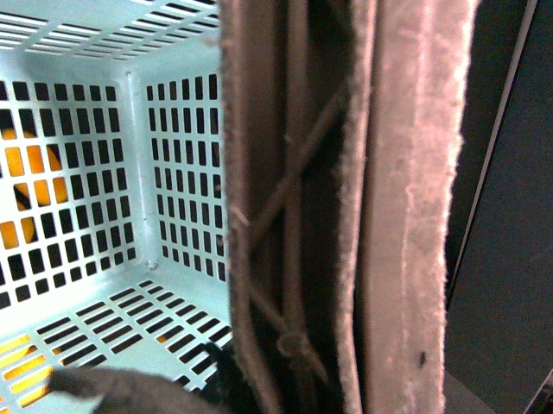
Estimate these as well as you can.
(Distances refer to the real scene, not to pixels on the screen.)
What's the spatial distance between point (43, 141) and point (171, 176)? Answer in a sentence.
Point (43, 141) and point (171, 176) are 0.105 m apart.
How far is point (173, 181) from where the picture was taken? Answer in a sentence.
From the look of it, point (173, 181) is 0.328 m from the camera.
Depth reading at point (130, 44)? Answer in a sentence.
From where the picture was taken, point (130, 44) is about 0.242 m away.
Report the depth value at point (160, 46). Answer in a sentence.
From the look of it, point (160, 46) is 0.253 m from the camera.
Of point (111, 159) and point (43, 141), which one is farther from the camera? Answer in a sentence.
Depth comparison of point (43, 141) and point (111, 159): the farther is point (111, 159).
